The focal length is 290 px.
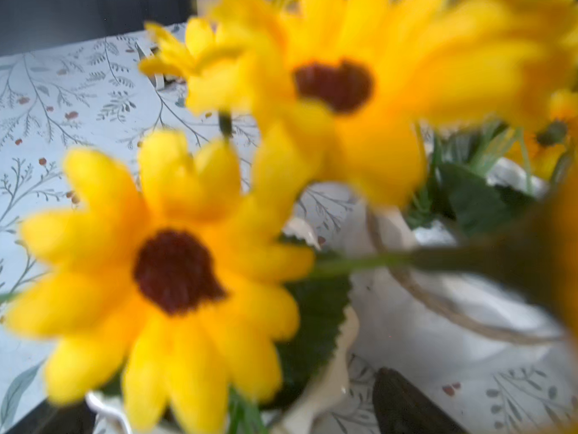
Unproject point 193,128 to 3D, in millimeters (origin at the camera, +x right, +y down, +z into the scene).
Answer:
(-90, -77, 255)

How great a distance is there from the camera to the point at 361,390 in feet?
0.501

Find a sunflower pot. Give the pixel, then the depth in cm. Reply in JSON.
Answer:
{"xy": [318, 407], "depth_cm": 7.4}

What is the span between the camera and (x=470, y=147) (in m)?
0.139

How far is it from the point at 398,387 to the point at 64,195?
0.230 meters

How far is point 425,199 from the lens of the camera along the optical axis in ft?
0.447

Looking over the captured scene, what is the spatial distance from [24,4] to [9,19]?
0.025 m

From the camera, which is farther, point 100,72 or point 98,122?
point 100,72

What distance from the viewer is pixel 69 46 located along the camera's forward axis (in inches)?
12.32

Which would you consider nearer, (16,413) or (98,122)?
(16,413)

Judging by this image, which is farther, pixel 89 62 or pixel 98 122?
pixel 89 62

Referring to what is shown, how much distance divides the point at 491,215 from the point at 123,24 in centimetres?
47.3

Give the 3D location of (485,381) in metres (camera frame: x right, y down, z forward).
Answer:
(0.101, 0.081, 0.170)

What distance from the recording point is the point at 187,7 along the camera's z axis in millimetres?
408

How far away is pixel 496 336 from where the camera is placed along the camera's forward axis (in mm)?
109

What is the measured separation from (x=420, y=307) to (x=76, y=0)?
482mm

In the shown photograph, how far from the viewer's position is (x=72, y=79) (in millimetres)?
273

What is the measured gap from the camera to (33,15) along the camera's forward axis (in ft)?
1.011
